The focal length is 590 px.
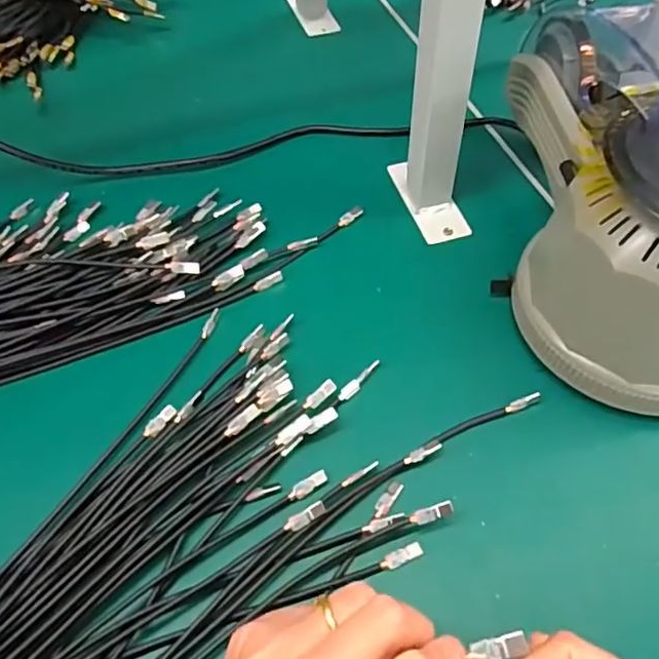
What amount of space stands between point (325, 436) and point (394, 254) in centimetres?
16.2

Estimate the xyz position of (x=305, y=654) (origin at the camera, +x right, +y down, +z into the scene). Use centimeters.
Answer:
(-0.8, 10.9, 20.5)

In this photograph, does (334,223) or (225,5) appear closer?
(334,223)

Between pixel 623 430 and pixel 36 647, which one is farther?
pixel 623 430

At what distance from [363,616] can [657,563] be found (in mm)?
207

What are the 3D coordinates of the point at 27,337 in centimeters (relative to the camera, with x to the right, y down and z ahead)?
(-20.8, 0.5, 41.7)

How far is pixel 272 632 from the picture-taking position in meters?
0.216

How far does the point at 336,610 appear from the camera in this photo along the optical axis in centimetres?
21.7

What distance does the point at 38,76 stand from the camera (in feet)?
2.059

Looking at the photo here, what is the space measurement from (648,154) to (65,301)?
39.5 cm

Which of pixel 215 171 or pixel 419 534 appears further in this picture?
pixel 215 171

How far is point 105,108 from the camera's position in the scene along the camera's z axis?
2.022 feet

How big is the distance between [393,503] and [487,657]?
0.129 m

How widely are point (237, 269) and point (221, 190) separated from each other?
96mm

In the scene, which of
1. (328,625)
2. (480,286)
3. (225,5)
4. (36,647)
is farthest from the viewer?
(225,5)

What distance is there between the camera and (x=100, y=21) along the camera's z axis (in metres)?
0.661

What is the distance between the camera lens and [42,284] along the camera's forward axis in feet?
1.439

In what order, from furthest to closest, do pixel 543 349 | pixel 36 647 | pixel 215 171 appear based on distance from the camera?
pixel 215 171
pixel 543 349
pixel 36 647

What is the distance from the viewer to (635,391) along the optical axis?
35.9 centimetres

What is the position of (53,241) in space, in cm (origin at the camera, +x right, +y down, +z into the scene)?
(-22.2, -7.2, 48.4)

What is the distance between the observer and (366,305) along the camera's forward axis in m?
0.432

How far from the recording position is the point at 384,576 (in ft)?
1.075

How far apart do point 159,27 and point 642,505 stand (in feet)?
2.174
